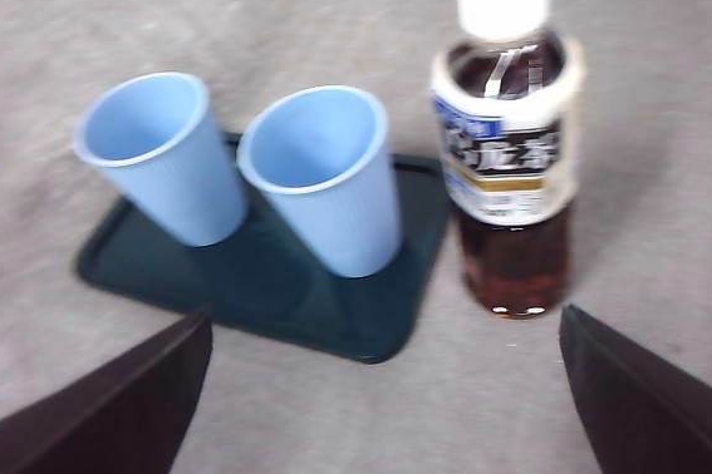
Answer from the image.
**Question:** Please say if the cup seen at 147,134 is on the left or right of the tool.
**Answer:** left

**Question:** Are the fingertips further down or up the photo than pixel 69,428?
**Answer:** up

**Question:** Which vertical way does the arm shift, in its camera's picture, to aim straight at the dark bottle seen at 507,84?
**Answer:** up

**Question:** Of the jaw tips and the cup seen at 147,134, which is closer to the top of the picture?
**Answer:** the cup seen at 147,134

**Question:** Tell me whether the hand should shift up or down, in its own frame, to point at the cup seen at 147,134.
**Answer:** down

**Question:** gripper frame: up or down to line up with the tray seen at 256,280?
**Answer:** down

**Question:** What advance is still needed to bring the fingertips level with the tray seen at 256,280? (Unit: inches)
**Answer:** 9.4

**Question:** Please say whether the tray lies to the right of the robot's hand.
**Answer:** no

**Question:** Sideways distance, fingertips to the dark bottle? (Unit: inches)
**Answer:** right 1.8

